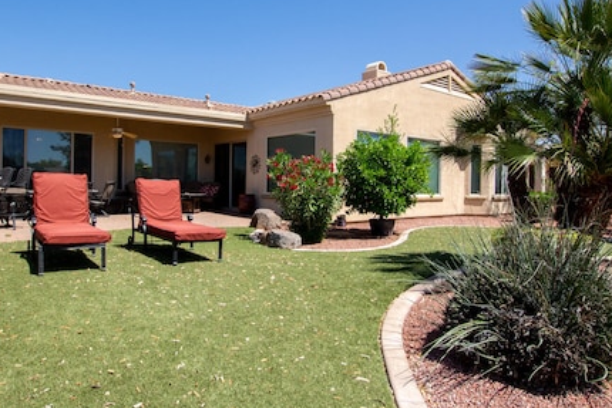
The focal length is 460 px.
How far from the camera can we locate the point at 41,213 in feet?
26.0

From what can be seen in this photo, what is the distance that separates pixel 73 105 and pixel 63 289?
331 inches

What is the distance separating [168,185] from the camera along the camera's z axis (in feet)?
30.6

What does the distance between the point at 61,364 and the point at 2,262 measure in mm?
4505

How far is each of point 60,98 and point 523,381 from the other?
12666 mm

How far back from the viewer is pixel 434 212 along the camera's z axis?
1637 centimetres

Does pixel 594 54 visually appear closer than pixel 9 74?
Yes

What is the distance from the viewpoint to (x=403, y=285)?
6746 mm

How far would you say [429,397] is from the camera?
3.62 m

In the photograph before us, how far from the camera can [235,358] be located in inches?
159

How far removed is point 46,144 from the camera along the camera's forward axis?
49.5 ft

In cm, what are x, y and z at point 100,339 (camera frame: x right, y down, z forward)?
(-193, 126, 432)

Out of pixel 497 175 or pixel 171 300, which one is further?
pixel 497 175

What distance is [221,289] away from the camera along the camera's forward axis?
6.24 m

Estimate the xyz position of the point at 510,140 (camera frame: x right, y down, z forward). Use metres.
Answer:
(3.17, -1.00, 7.17)

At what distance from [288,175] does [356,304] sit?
533 cm

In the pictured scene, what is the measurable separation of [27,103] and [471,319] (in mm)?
12121

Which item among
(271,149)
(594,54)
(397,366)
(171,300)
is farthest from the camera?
(271,149)

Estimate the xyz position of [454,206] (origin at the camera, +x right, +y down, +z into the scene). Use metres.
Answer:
(5.46, 0.08, 17.06)

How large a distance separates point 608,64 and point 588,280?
185 inches

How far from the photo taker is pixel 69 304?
207 inches

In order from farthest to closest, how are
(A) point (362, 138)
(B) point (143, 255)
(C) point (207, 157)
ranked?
1. (C) point (207, 157)
2. (A) point (362, 138)
3. (B) point (143, 255)

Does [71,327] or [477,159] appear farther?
[477,159]
